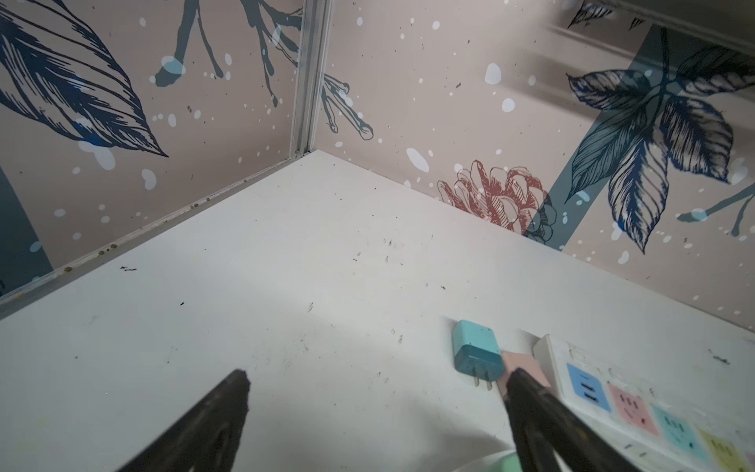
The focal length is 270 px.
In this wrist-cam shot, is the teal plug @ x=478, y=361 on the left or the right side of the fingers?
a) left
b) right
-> b
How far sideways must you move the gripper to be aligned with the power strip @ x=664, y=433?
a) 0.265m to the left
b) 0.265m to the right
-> b
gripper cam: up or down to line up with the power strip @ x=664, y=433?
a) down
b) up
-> a
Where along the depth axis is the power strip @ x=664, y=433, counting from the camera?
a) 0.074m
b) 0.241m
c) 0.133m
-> b
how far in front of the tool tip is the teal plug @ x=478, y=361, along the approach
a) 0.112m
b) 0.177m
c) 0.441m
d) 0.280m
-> a
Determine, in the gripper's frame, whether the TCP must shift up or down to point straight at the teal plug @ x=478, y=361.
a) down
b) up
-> a
